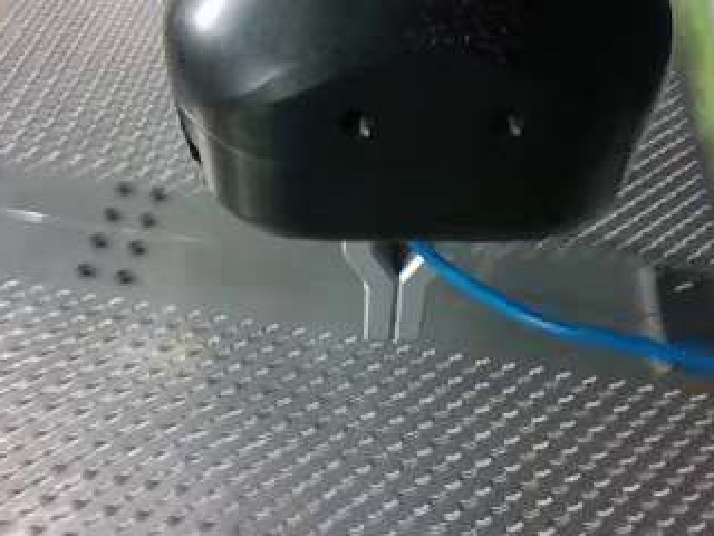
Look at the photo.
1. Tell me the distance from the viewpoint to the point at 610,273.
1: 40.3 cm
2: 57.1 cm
2
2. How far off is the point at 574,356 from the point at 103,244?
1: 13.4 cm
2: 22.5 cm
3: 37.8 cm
3
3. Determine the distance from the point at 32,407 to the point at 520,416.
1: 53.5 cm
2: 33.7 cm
2
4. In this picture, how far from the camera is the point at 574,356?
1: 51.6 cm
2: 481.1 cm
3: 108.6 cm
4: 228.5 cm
1
